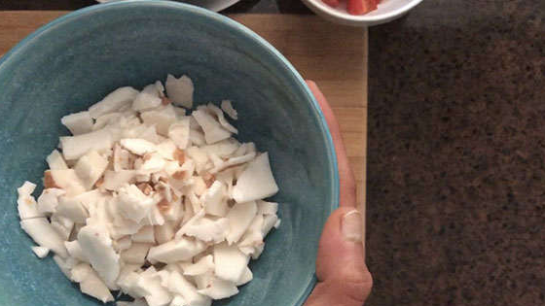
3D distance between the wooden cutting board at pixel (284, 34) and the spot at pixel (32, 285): 17.9 centimetres
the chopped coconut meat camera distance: 45.9 centimetres
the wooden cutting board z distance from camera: 50.8 centimetres
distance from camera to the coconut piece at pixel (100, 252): 46.3 centimetres
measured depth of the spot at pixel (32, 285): 48.0 centimetres
